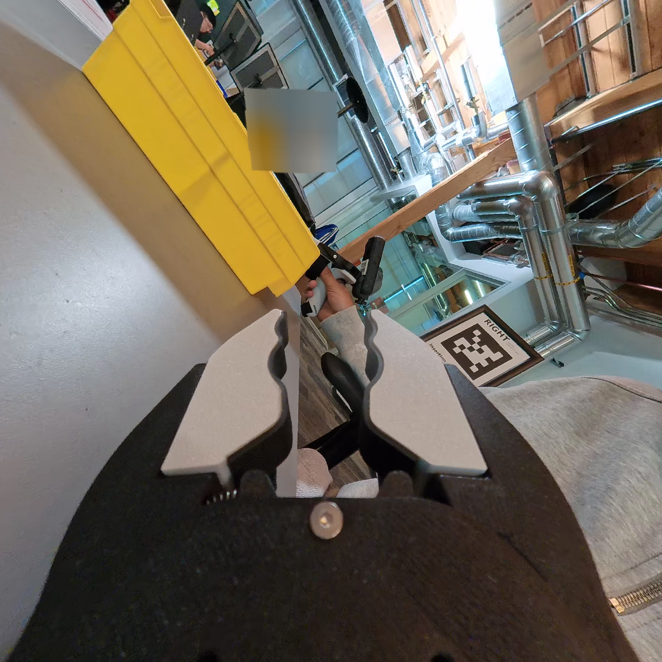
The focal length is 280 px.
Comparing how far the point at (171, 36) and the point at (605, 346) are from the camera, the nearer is the point at (171, 36).
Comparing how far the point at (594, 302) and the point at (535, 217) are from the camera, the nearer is the point at (535, 217).
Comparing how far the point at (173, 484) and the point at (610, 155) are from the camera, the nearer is the point at (173, 484).
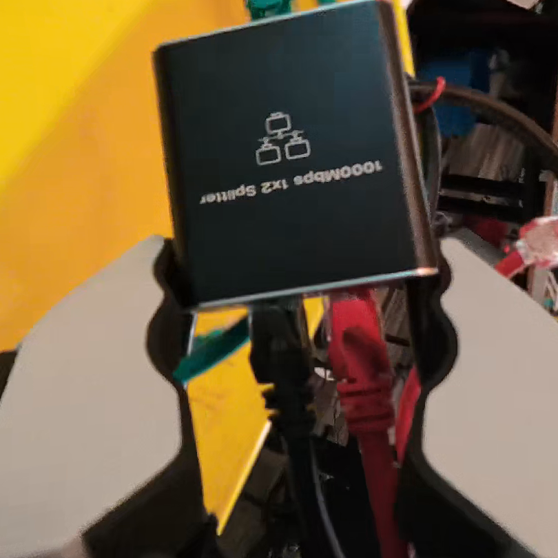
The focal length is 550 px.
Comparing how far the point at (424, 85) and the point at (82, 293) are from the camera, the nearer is the point at (82, 293).
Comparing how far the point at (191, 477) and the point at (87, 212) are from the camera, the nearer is the point at (191, 477).
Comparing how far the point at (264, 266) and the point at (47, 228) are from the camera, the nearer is the point at (264, 266).
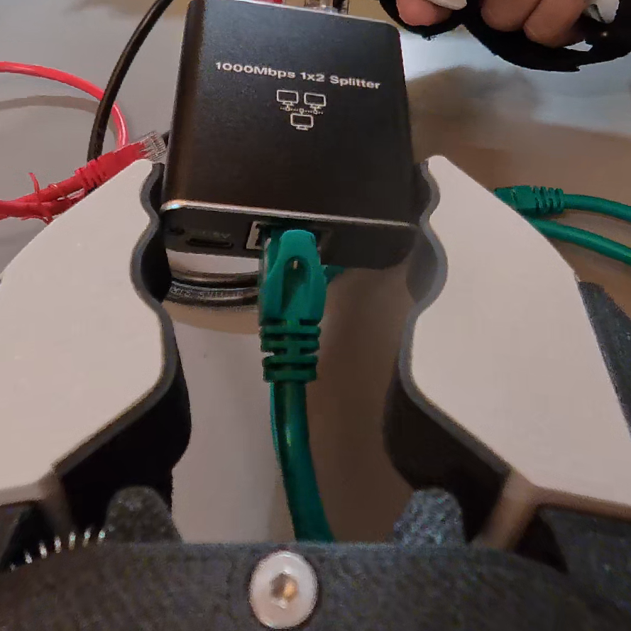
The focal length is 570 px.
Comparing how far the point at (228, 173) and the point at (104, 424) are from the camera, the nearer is the point at (104, 424).
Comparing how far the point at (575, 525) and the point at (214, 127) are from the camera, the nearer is the point at (575, 525).
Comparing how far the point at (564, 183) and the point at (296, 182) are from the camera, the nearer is the point at (296, 182).
